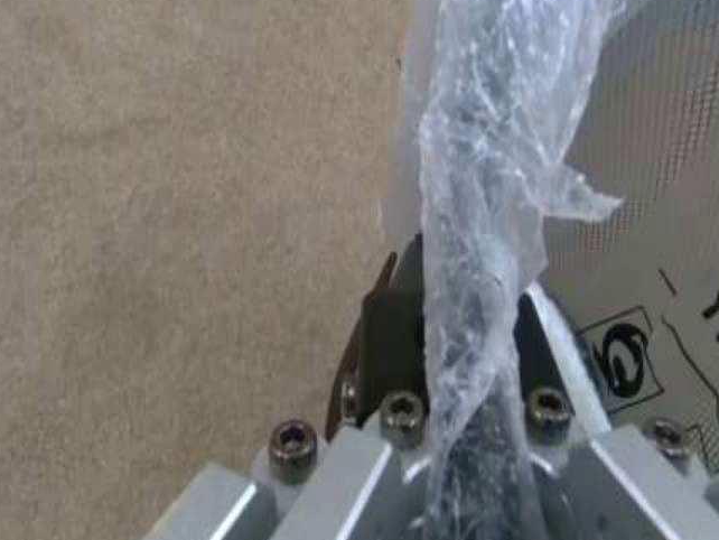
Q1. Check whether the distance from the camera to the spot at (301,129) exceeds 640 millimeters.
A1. no

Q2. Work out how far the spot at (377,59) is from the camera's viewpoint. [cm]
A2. about 49.0 centimeters

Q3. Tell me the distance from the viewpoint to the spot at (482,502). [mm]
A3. about 95 millimeters

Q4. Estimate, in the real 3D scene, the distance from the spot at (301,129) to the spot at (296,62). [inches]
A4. about 2.1 inches

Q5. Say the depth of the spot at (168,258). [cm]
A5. about 39.4 centimeters

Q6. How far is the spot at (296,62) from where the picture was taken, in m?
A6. about 0.474 meters

